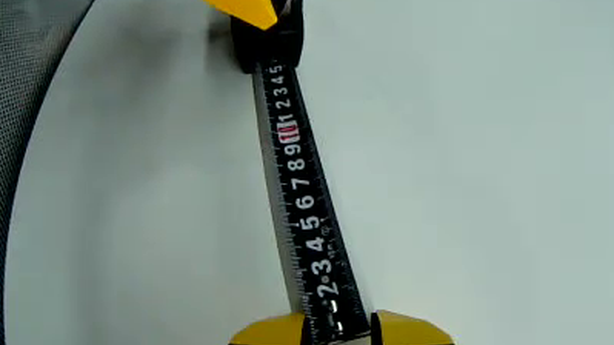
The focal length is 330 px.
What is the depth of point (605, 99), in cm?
23.2
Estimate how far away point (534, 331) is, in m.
0.13
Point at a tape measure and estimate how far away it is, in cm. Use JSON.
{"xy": [319, 276], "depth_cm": 12.1}
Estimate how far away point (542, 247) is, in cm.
15.2
